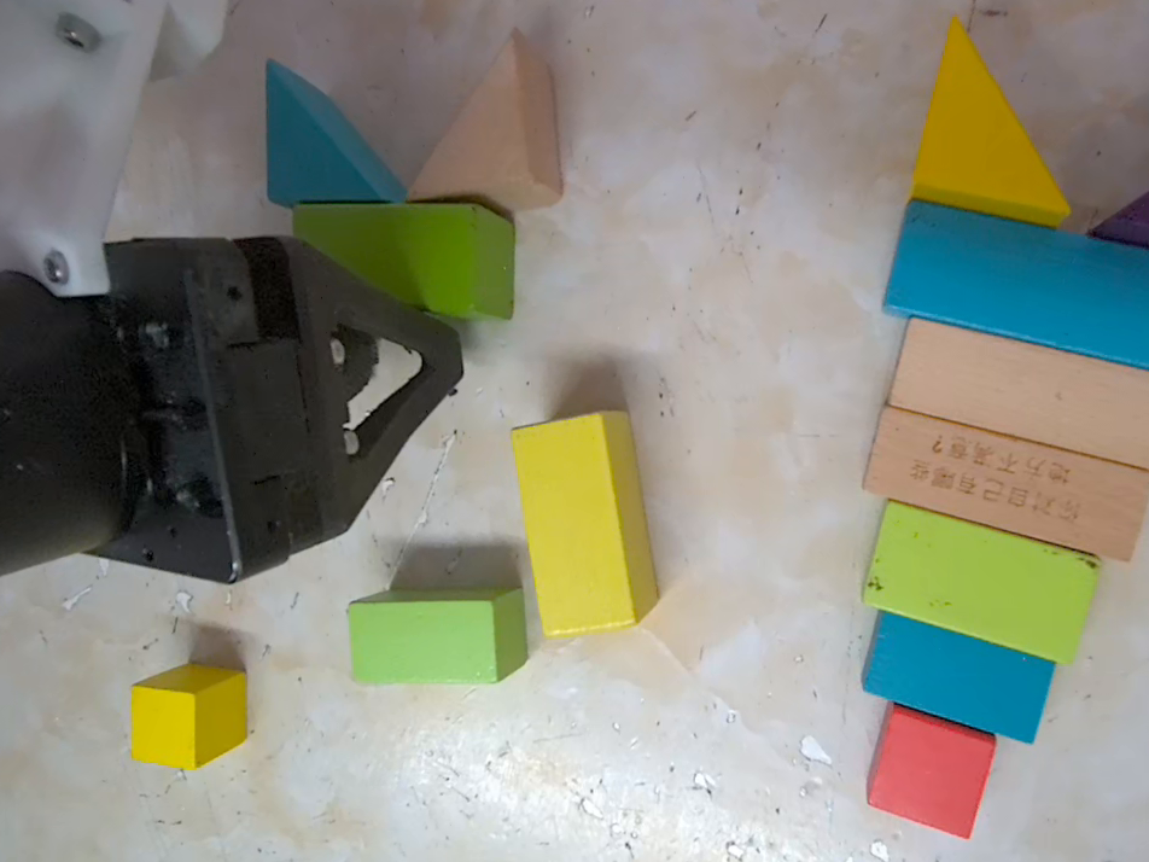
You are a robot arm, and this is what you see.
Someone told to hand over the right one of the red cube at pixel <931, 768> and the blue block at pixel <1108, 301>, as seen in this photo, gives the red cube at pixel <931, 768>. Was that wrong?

yes

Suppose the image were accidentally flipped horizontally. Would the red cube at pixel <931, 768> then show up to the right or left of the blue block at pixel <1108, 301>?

right

